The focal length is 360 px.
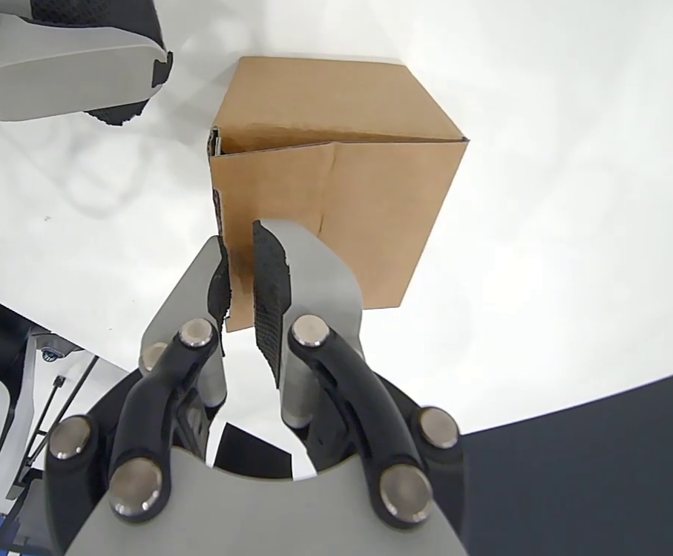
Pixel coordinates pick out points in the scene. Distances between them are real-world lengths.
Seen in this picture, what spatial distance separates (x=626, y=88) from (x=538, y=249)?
0.110 m

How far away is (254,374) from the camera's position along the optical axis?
374mm

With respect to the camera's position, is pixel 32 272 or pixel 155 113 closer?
pixel 155 113

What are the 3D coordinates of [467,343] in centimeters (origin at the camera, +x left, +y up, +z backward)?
(-11.5, -5.9, -34.3)

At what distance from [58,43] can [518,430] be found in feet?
1.980

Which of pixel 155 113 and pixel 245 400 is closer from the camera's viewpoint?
pixel 155 113

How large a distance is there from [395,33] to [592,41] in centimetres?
9.4

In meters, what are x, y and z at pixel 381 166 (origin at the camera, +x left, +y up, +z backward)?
(-0.013, 0.035, -0.113)

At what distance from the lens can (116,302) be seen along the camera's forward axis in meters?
0.282

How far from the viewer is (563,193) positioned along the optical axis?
9.03 inches

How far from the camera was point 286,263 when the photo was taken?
0.326 feet

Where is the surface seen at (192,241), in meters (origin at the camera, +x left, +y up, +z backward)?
(0.103, 0.025, -0.240)

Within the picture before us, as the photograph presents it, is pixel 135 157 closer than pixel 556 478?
Yes

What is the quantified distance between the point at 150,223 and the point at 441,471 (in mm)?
225

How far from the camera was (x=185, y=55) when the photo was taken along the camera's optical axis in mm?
155

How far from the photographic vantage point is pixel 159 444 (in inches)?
2.50

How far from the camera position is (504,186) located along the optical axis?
22.4cm

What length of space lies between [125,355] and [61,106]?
0.317m

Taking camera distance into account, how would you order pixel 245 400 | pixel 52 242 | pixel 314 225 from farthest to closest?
pixel 245 400 > pixel 52 242 > pixel 314 225

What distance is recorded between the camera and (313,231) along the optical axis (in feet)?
0.410

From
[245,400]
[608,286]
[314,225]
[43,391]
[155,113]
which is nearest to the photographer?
[314,225]

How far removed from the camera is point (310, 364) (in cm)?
8.0

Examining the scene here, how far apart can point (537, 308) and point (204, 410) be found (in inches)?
11.58
